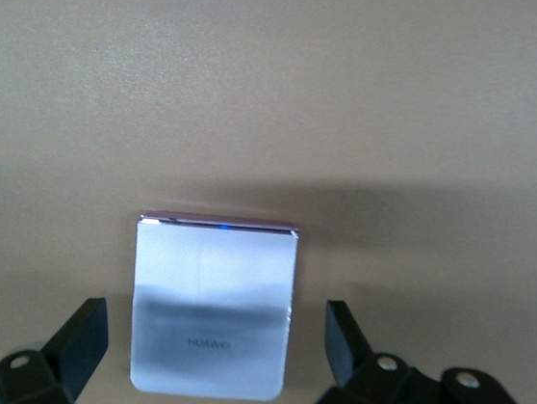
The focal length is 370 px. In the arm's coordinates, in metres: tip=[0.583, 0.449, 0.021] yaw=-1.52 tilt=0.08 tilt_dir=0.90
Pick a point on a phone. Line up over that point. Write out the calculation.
Phone: at (215, 308)
Going straight down, the gripper lands at: (223, 299)
Error right in the image ≈ -0.003 m
Error up in the image ≈ -0.004 m
Image right, in the arm's axes = (cos(yaw), sin(yaw)) = (cos(-1.52), sin(-1.52)) = (0.051, -0.999)
Image up, in the arm's axes = (-sin(yaw), cos(yaw)) = (0.999, 0.051)
Move = error right · image right + error up · image up = -0.003 · (0.051, -0.999) + (-0.004) · (0.999, 0.051) = (-0.004, 0.003) m
Goal = tip + move = (0.583, 0.449) + (-0.004, 0.003) = (0.579, 0.452) m
Length of the move = √((-0.004)² + 0.003²) = 0.005 m
Lined up to begin with (within 0.02 m)? 0.005 < 0.02, so yes
